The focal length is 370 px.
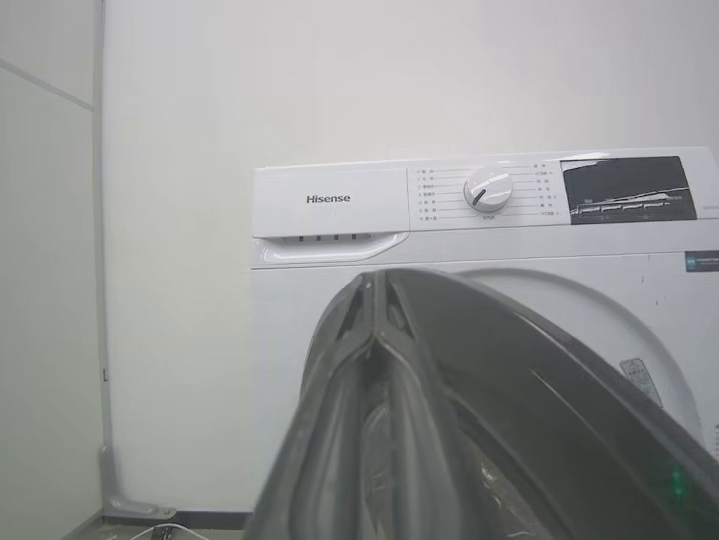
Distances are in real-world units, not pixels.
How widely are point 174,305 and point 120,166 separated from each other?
1.256 feet

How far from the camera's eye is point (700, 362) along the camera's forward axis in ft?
1.35

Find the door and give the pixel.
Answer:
(542, 391)

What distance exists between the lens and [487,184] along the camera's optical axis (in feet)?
1.50

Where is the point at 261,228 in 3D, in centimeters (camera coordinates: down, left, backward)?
(-5.2, 12.0, -45.9)

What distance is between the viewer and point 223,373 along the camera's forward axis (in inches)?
41.15

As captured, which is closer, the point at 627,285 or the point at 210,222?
the point at 627,285

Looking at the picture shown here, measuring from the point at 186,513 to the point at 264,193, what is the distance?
1.06 metres

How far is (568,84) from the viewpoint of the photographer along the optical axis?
0.77 meters

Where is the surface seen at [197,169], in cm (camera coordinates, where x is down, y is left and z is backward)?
(-24.1, 38.8, -89.3)

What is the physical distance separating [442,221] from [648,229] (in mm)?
266

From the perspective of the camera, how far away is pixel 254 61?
2.959 ft

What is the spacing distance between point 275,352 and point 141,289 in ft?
2.63

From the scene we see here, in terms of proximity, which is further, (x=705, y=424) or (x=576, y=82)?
(x=576, y=82)

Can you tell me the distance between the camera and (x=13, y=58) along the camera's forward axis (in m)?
0.74

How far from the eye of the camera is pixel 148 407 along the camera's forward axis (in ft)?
3.54

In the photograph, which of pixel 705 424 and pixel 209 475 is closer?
pixel 705 424

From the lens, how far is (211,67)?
36.04 inches
